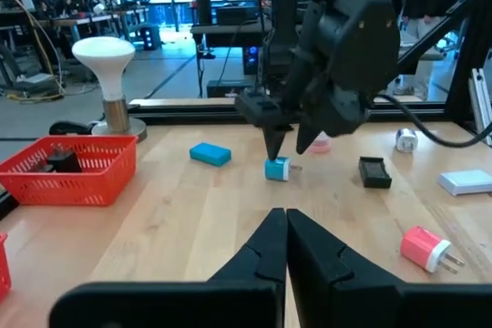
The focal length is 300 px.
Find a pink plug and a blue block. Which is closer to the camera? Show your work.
Pink plug: at (423, 246), depth ≈ 27.7 cm
Blue block: at (214, 155), depth ≈ 46.7 cm
Comparison: 27.7 < 46.7
Closer to the camera: pink plug
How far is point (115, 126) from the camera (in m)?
0.54
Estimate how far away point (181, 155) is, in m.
0.50
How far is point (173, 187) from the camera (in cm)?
42.1
